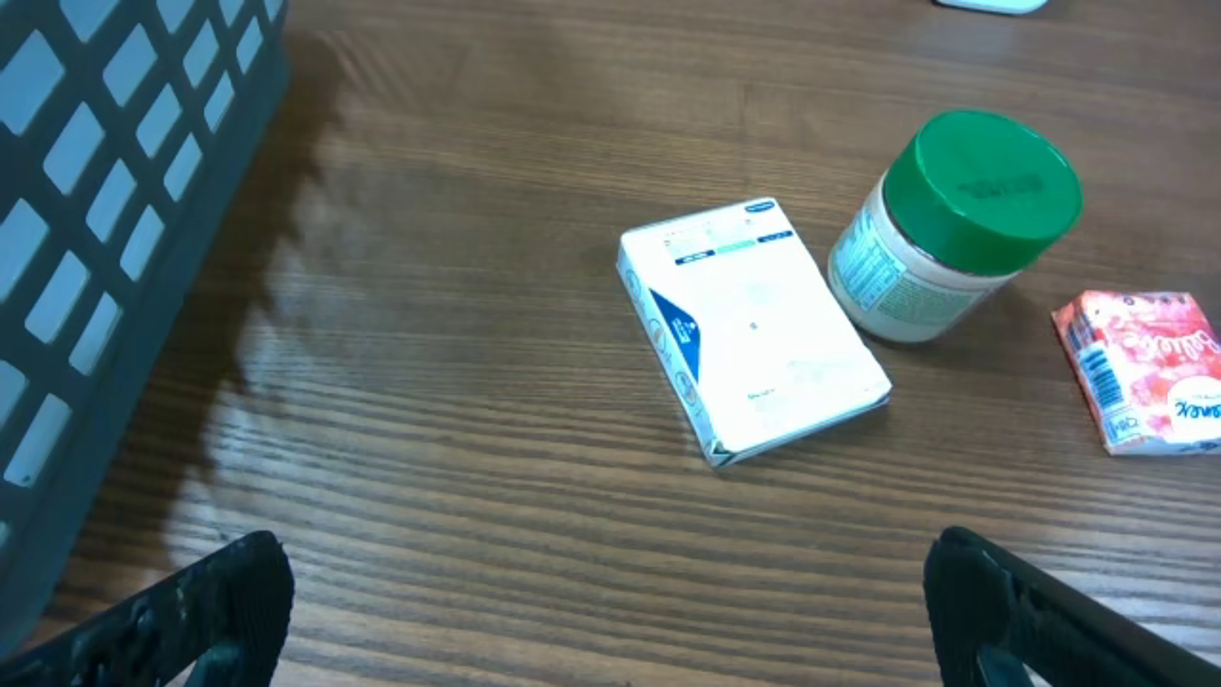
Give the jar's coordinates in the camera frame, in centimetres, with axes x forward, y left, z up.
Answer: [22.6, -13.3, 5.2]
